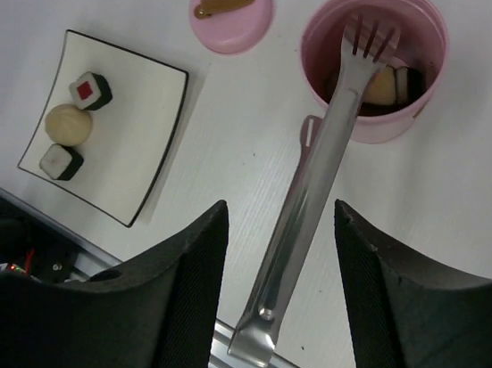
[request] From the gripper's fingertips, which is farther away: the beige ball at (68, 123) or the pink lid?
[reply] The beige ball
[request] Considering only straight-line distance, is the plate at (123, 151) within 500 mm of the gripper's fingertips? Return a boolean.
[reply] True
